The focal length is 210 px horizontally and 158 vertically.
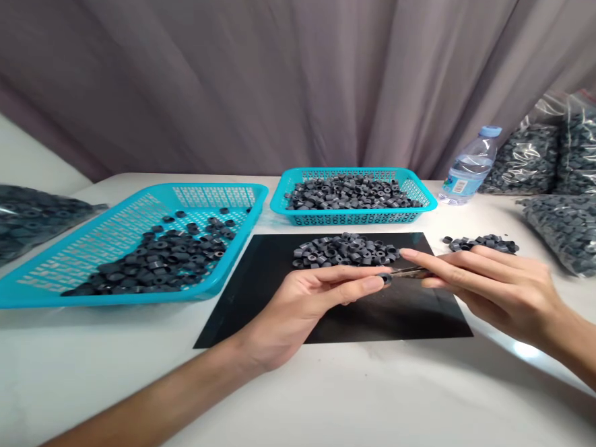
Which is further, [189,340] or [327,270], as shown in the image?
[189,340]

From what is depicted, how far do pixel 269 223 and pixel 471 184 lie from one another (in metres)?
0.400

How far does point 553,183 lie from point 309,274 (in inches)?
22.88

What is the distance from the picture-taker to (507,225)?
32.3 centimetres

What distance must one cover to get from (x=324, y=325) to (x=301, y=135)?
18.56 inches

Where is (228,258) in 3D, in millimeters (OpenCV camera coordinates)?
(-76, 54, 281)

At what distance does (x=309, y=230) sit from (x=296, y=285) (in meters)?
0.182

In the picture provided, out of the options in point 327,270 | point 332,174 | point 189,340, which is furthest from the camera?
point 332,174

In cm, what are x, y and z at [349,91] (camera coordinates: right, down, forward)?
(9.2, -31.5, 37.7)

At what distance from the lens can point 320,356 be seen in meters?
0.220

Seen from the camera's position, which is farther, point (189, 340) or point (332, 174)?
point (332, 174)

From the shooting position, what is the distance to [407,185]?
16.44 inches

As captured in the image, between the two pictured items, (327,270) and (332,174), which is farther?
(332,174)

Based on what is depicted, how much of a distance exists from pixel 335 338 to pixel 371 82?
1.766ft

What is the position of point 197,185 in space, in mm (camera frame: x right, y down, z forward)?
(-171, -90, 456)

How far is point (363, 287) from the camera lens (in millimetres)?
173

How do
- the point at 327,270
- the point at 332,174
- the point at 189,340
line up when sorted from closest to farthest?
the point at 327,270 → the point at 189,340 → the point at 332,174

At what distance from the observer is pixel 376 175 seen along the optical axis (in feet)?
1.501

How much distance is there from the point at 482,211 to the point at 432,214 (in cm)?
11.4

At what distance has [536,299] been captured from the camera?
10.5 centimetres

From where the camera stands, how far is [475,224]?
0.336m

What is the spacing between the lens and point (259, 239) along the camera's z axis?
37.8 centimetres

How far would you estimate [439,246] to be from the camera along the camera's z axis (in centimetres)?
30.7
